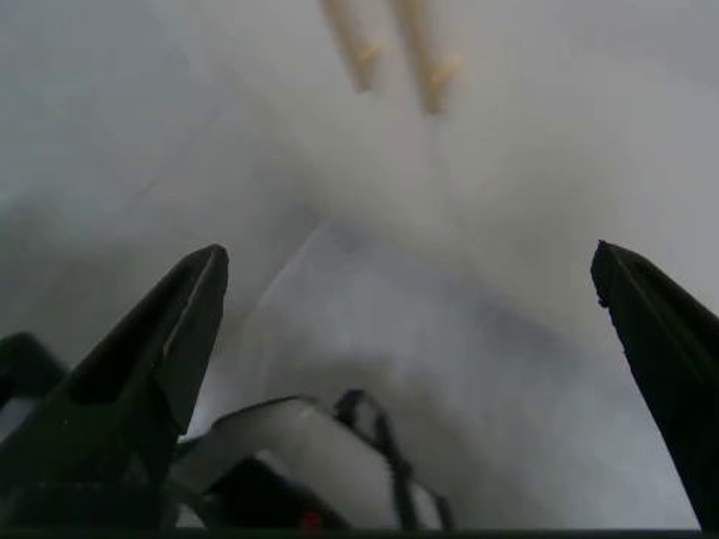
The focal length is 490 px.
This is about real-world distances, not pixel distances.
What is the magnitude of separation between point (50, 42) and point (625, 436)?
98.9 centimetres

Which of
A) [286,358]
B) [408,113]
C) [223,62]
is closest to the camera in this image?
[408,113]

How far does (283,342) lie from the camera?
1069 millimetres

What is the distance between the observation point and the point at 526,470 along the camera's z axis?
0.794 m

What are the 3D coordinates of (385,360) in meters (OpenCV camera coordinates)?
(0.052, 0.177, 0.963)

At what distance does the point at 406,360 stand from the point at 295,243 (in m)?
0.382

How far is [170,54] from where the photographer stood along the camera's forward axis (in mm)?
743

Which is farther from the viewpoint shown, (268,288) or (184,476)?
(268,288)

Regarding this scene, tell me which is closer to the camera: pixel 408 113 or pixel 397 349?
pixel 408 113

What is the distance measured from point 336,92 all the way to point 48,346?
0.634 m

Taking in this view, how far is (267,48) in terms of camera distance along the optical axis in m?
0.592

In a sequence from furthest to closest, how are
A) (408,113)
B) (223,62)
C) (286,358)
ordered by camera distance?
(286,358)
(223,62)
(408,113)

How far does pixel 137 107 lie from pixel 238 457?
554mm

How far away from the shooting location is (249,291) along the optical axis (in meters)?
1.092

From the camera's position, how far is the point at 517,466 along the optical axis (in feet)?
2.630

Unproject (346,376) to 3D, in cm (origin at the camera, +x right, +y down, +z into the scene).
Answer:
(-2.5, 21.3, 98.1)

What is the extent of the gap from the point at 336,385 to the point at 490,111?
2.244 ft

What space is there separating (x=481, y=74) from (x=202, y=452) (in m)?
0.682

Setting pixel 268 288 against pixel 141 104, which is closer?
pixel 141 104

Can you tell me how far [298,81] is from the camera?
61.5 centimetres

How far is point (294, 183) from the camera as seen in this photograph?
3.403ft

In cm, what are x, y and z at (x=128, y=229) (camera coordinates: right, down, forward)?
(-37.9, -6.6, 81.8)

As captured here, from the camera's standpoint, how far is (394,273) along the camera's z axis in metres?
1.025
